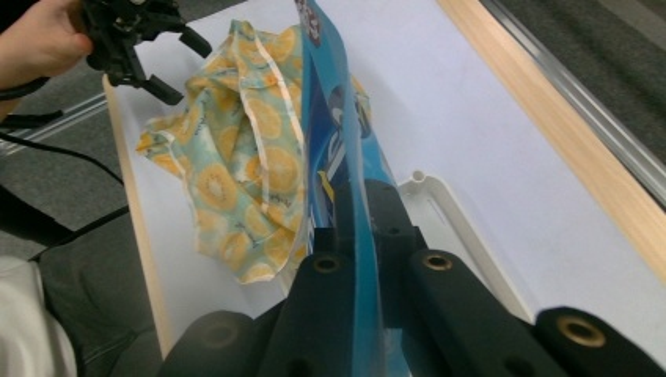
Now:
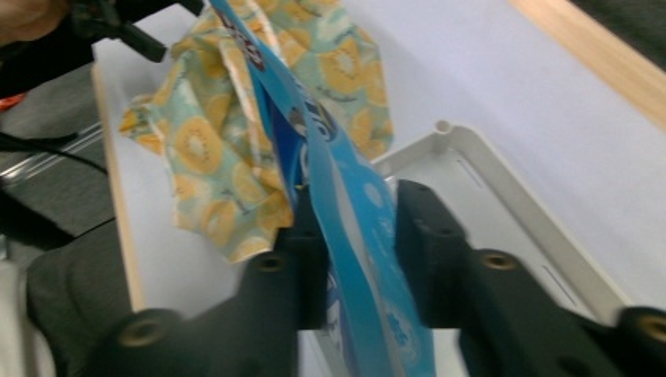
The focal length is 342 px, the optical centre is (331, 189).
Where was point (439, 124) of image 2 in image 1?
[415, 174]
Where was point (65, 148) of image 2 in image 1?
[48, 126]
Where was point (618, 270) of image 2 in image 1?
[539, 299]
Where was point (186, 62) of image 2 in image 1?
[203, 105]
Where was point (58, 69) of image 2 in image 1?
hidden
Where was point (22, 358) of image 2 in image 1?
[49, 346]
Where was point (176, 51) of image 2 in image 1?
[192, 89]
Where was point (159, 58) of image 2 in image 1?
[176, 102]
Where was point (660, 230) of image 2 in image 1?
[573, 268]
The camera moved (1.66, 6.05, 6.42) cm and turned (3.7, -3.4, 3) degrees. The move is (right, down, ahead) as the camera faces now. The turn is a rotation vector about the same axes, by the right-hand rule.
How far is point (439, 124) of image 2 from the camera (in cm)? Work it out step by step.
In image 1: (415, 174)
Lens distortion: small
Corrected for the turn = (415, 174) rotated by (-3.7, 3.4, -3) degrees = (436, 191)
Shift in y = 191 - 124 = 67 px
Pixels from centre = 191 - 189 = 2 px
Depth = (focal length * move down - pixels from centre * move ahead) / shift = (342 * 6.05 - 2 * 6.42) / 67 = (2069.1 - 12.84) / 67 = 2056.26 / 67 = 30.7 cm
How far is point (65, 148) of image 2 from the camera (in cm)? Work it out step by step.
In image 1: (48, 126)
Lens distortion: small
Corrected for the turn = (48, 126) rotated by (-3.7, 3.4, -3) degrees = (81, 164)
Shift in x = 81 - 65 = 16 px
Pixels from centre = 81 - 331 = -250 px
Depth = (focal length * move right - pixels from centre * move ahead) / shift = (342 * 1.66 - (-250) * 6.42) / 16 = (567.72 - (-1605)) / 16 = 2172.72 / 16 = 135.8 cm
